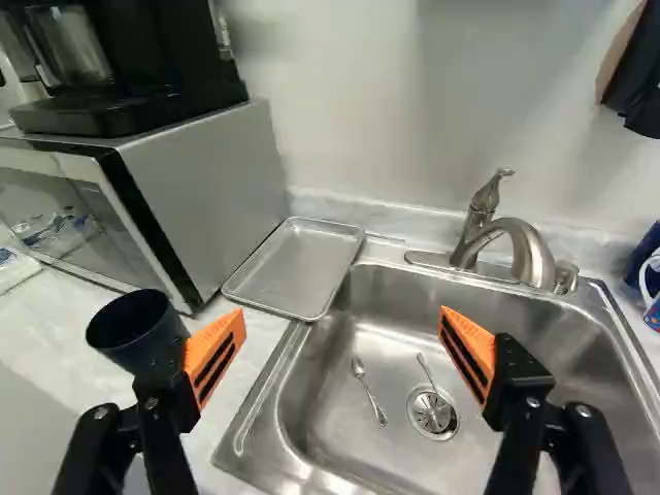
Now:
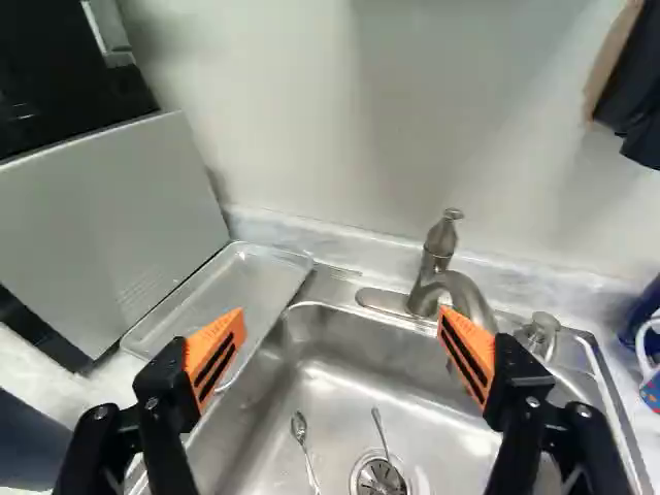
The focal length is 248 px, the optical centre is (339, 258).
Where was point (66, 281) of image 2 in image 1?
[196, 231]
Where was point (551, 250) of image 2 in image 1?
[568, 212]
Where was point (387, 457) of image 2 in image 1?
[434, 390]
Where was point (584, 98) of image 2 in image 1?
[595, 86]
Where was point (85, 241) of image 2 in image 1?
[208, 201]
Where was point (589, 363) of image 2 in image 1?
[603, 301]
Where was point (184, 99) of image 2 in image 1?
[259, 91]
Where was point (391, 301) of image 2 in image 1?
[435, 260]
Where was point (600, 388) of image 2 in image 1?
[612, 316]
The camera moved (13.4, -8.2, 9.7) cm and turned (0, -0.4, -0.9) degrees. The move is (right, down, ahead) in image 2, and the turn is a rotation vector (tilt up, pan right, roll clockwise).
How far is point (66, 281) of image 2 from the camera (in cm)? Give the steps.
Same point in image 1: (196, 231)
Lens distortion: too large to triangulate
Estimated depth ≈ 33.5 cm
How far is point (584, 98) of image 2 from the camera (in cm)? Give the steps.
Same point in image 1: (595, 86)
Lens distortion: too large to triangulate
Estimated depth ≈ 30.8 cm
